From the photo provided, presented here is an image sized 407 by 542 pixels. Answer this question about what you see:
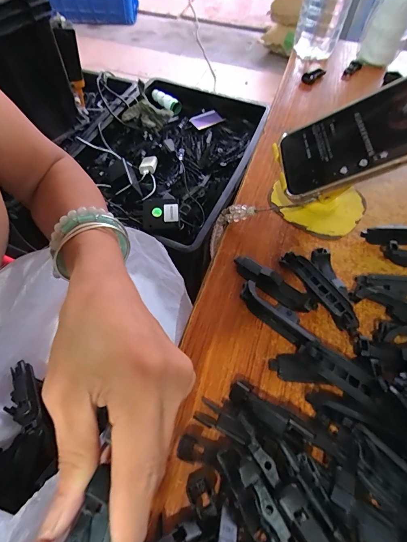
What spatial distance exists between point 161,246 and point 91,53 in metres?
1.85

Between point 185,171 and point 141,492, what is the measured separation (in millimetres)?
788

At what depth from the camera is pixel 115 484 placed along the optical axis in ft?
0.42

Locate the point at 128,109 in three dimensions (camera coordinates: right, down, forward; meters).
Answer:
(-0.216, -0.464, 0.865)

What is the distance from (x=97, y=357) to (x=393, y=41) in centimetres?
59.8

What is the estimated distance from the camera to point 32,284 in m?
0.31

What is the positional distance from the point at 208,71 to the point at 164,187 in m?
1.19

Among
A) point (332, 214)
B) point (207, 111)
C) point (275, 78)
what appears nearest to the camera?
point (332, 214)

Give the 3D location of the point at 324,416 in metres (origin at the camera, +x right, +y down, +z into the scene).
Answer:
(0.082, 0.098, 0.223)

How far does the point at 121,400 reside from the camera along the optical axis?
133mm

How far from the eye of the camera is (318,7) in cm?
42.7

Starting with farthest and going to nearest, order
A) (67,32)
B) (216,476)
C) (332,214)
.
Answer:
(67,32), (332,214), (216,476)

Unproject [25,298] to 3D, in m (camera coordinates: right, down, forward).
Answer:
(-0.172, 0.026, 0.308)

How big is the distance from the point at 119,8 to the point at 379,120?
90.17 inches

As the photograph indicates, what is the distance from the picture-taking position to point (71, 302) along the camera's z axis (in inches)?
6.64

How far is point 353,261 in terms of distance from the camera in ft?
0.96

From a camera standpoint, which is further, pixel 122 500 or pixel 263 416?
pixel 263 416

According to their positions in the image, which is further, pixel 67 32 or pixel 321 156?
pixel 67 32

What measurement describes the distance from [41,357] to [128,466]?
30.1 centimetres

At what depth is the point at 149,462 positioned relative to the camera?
0.13m

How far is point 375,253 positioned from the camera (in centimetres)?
30.0

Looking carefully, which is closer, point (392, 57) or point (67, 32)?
point (392, 57)

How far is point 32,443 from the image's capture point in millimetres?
360
